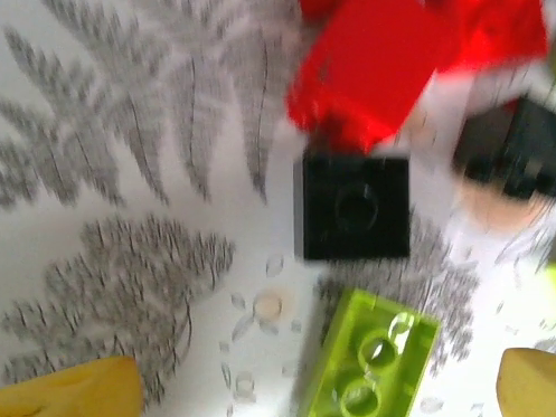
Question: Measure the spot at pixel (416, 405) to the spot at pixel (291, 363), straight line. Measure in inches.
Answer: 1.9 inches

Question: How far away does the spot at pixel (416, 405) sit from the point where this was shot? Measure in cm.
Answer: 14.6 centimetres

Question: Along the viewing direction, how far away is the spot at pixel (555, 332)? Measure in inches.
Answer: 6.0 inches

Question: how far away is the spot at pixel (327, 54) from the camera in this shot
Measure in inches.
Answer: 4.5 inches

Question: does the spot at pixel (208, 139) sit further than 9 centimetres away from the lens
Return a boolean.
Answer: true

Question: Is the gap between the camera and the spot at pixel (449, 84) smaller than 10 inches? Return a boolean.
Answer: true

